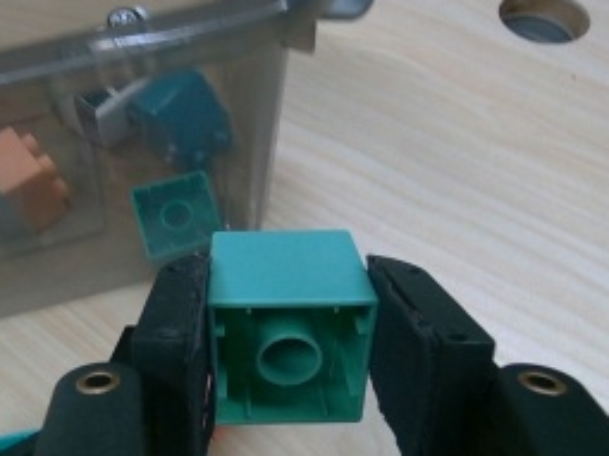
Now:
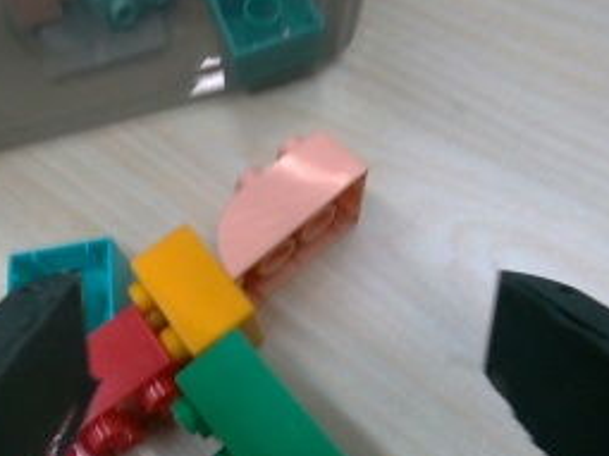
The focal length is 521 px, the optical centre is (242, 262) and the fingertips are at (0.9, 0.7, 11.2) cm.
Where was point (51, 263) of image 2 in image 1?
out of view
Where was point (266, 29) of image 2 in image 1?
[179, 234]
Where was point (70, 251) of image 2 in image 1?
[11, 438]
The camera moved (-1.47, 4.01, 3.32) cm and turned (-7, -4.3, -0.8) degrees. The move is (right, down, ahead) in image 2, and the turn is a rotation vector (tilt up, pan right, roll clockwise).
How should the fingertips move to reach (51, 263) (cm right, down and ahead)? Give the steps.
In image 1: out of view, so can't triangulate
Estimated depth ~ 15.6 cm
Right of the camera = (x - centre x) * depth / focal length = (51 - 242) * 15.6 / 521 = -5.7 cm
Down from the camera = (y - centre y) * depth / focal length = (263 - 262) * 15.6 / 521 = 0.0 cm
Offset = (right, down, depth) - fingertips = (-5.7, 0.0, 15.6) - (0.9, 0.7, 11.2) = (-6.6, -0.7, 4.4) cm
Would the fingertips close on that exact spot? no
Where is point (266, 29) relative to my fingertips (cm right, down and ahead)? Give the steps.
In image 1: (179, 234)
Lens distortion: small
Corrected for the turn = (179, 234) rotated by (7, 4.3, 0.8) degrees = (219, 169)
Parallax in y = 169 - 29 = 140 px
Pixels from centre = 169 - 262 = -93 px
Depth = (focal length * move down - pixels from centre * move ahead) / parallax = (521 * 4.01 - (-93) * 3.32) / 140 = (2089.21 - (-308.76)) / 140 = 2397.97 / 140 = 17.1 cm
Right of the camera = (x - centre x) * depth / focal length = (266 - 242) * 17.1 / 521 = 0.8 cm
Down from the camera = (y - centre y) * depth / focal length = (29 - 262) * 17.1 / 521 = -7.6 cm
Offset = (right, down, depth) - fingertips = (0.8, -7.6, 17.1) - (0.9, 0.7, 11.2) = (-0.1, -8.3, 5.9) cm
Would the fingertips close on that exact spot? no
